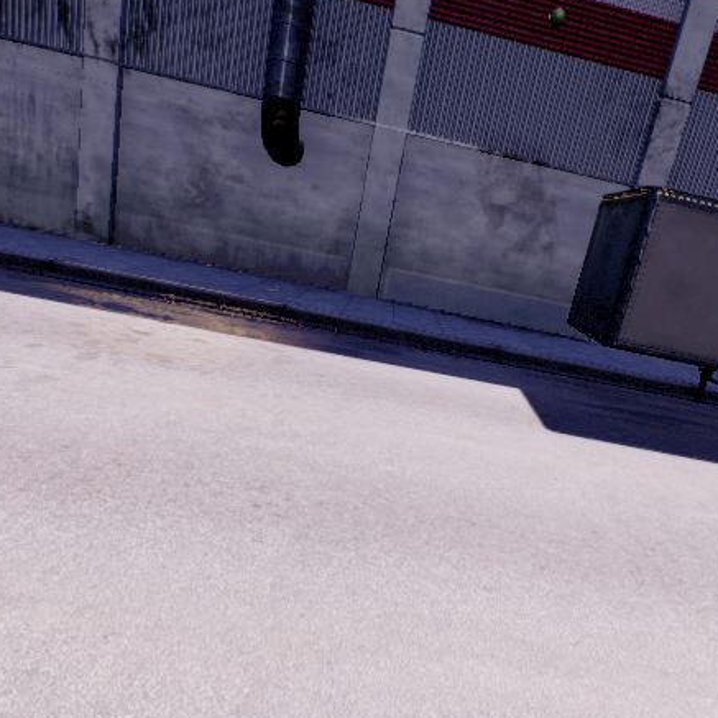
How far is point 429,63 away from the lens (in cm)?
1500

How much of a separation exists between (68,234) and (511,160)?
13.4 metres

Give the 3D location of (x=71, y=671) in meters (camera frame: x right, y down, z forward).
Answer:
(-1.43, 1.59, 2.84)

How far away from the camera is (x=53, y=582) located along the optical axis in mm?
3432

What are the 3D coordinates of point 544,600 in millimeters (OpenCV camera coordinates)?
(1431, 1849, 3820)

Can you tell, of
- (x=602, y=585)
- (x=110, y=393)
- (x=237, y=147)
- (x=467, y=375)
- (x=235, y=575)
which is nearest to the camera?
(x=235, y=575)

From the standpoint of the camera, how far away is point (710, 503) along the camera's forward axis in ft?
19.8

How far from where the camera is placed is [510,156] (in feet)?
49.7

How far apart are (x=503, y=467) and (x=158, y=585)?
3994 millimetres

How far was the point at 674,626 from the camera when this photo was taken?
370 cm

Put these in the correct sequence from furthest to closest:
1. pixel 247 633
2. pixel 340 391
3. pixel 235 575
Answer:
1. pixel 340 391
2. pixel 235 575
3. pixel 247 633

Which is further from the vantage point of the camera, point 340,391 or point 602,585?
point 340,391

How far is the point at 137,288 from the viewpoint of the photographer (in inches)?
482

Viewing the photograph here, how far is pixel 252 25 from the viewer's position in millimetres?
15193

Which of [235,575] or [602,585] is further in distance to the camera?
[602,585]

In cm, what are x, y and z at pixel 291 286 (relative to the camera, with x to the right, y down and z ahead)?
(-181, -205, 1552)

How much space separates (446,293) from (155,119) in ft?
31.9

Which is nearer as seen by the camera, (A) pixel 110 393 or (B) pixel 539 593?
(B) pixel 539 593

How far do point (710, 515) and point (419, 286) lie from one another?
38.6 ft

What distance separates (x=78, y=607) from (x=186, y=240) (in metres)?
14.8

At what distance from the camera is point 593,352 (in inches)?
561

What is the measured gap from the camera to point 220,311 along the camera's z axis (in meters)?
11.8

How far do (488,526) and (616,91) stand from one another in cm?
1511
